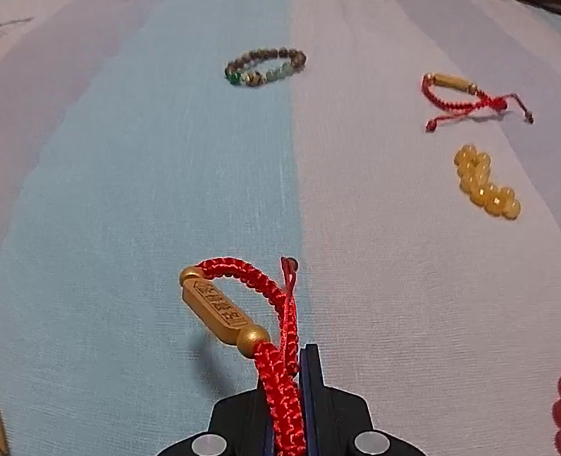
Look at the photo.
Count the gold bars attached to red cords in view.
Two
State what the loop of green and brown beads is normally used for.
Wearing on the wrist as jewellery
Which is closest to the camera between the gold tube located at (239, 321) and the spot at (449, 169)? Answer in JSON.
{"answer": "gold tube located at (239, 321)"}
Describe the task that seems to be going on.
A gripper is picking up or moving a red braided bracelet above a striped cloth.
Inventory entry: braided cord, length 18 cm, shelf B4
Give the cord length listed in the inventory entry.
18 cm
